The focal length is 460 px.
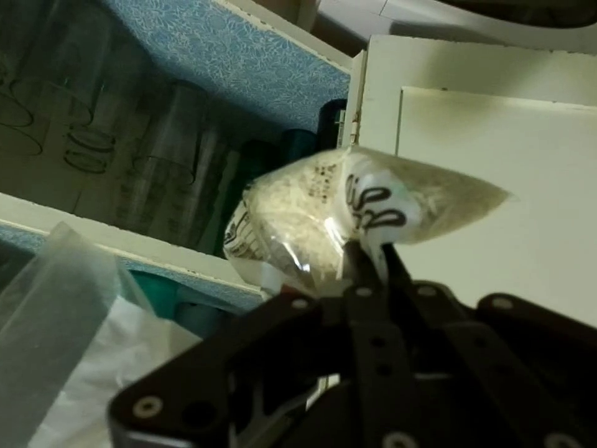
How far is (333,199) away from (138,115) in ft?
1.849

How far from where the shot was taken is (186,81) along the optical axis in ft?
2.101

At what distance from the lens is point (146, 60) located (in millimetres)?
606

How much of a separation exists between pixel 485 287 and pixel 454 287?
3.0 cm

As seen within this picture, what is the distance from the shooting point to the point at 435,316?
117 millimetres

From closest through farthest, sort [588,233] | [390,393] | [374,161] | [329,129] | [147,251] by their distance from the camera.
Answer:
[390,393], [374,161], [147,251], [588,233], [329,129]

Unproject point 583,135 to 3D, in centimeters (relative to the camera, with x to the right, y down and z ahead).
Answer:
(30.8, -9.5, 50.6)

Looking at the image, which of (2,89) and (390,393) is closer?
(390,393)

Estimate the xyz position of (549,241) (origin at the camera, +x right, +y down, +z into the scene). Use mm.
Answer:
(250, 17, 464)

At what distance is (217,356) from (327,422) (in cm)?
2.8

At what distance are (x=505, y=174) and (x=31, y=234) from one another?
1.487 feet

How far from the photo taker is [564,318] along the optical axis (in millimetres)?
117

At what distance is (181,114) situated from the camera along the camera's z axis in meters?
0.639

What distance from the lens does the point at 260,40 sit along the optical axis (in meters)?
0.542

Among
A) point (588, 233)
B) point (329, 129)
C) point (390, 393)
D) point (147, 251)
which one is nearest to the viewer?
point (390, 393)

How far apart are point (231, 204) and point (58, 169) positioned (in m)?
0.255

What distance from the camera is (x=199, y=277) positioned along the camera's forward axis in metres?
0.422

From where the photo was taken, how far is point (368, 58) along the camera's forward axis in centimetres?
52.4

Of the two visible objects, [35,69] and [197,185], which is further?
[197,185]

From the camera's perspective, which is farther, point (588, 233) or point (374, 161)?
point (588, 233)

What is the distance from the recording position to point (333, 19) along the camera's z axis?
2.055ft

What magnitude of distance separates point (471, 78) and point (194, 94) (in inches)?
14.40

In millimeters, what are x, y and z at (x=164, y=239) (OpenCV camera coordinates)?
(-196, 23, 660)
